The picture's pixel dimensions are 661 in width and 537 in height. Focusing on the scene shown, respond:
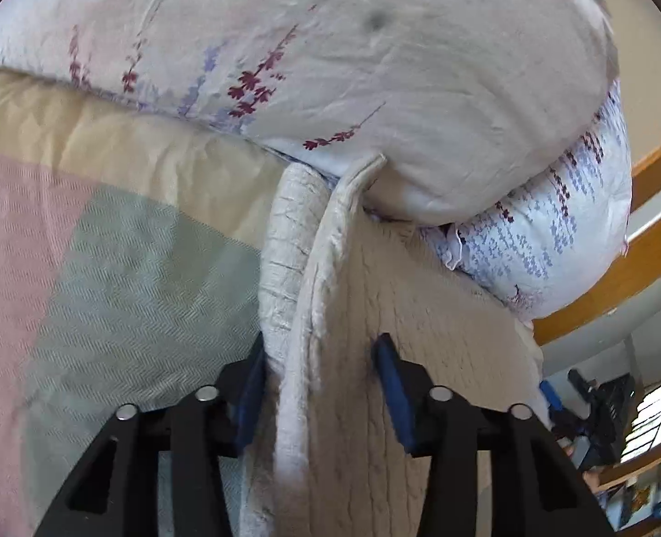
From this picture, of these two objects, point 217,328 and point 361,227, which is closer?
point 217,328

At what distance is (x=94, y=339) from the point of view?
65mm

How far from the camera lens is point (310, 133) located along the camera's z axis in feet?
0.464

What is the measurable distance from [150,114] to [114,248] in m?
0.084

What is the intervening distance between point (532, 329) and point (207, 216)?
749 mm

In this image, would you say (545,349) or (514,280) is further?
(545,349)

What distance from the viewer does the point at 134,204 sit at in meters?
0.095

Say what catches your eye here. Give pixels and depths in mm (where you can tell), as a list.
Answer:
- sweater (322, 321): 97 mm
- wooden headboard (648, 257)

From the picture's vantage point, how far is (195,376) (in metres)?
0.087

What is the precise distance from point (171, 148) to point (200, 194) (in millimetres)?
33

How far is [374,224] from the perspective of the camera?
20.9 cm

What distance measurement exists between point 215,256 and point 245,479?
0.292 feet

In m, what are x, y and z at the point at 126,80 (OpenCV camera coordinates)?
(-0.097, -0.091, 0.085)

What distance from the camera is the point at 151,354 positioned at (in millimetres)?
78

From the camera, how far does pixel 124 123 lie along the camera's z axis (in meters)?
0.102

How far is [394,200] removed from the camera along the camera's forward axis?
198mm

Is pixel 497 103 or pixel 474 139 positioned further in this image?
pixel 474 139

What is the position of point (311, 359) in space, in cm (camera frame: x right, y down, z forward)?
(-0.6, 3.0, 8.9)
